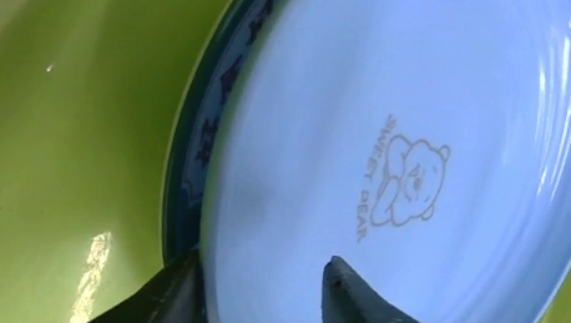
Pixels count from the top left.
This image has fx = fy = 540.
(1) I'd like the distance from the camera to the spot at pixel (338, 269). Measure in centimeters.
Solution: 12.8 cm
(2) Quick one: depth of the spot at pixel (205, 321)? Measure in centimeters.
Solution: 14.4 cm
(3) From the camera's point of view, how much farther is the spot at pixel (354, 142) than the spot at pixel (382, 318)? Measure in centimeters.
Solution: 8.1 cm
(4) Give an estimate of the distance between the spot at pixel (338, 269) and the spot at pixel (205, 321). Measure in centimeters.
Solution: 4.2 cm
